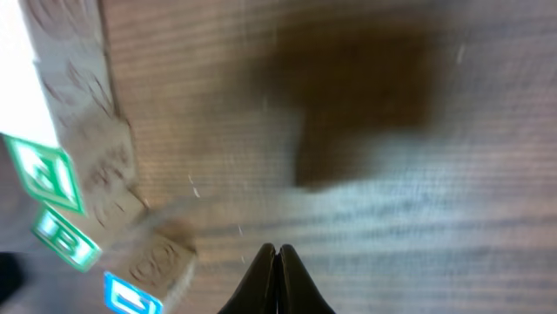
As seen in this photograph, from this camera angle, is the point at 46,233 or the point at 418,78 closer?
the point at 418,78

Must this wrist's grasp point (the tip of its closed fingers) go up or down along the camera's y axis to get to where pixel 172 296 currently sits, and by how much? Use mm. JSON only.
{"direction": "down", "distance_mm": 32}

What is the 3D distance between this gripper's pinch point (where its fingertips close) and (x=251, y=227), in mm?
35

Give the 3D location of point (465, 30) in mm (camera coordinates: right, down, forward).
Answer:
(50, -33, 74)

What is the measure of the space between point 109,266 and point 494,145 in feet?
0.701

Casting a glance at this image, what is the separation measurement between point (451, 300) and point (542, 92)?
0.084 metres

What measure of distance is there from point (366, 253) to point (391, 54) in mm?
77

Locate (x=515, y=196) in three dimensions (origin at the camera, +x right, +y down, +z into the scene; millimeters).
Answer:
(76, 13, 88)

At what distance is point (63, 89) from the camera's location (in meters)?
0.095

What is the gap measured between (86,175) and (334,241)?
0.101m

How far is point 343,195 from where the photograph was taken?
0.106 m

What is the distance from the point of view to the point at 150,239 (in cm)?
15.1

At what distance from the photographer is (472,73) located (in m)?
0.077

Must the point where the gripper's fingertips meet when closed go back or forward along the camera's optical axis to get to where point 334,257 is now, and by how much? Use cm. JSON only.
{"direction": "forward", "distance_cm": 2.7}

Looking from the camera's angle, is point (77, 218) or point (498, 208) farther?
point (77, 218)

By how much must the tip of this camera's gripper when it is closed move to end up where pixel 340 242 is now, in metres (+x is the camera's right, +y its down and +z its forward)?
(0.027, 0.001, 0.022)

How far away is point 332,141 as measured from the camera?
9.8cm

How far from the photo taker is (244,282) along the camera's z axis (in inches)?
2.64

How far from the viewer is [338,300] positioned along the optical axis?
13.2 cm

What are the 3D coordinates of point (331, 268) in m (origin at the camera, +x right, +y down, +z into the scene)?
(0.024, 0.050, 0.125)

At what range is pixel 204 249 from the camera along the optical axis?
0.145 m

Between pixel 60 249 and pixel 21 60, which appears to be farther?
pixel 60 249

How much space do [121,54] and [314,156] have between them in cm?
8.4

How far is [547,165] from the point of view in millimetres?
82

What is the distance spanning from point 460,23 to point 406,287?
9.9cm
